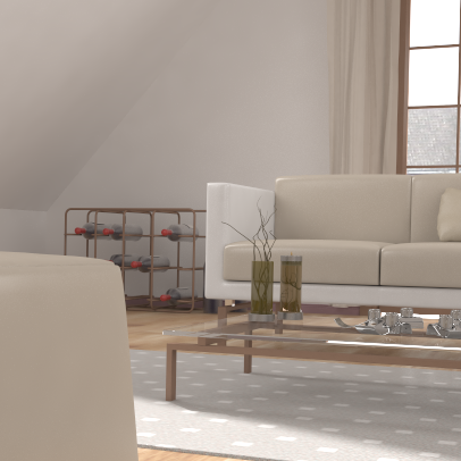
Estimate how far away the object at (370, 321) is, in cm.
268.4
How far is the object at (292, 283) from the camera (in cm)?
293.6
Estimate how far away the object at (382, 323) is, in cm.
252.4
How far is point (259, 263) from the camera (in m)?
2.80
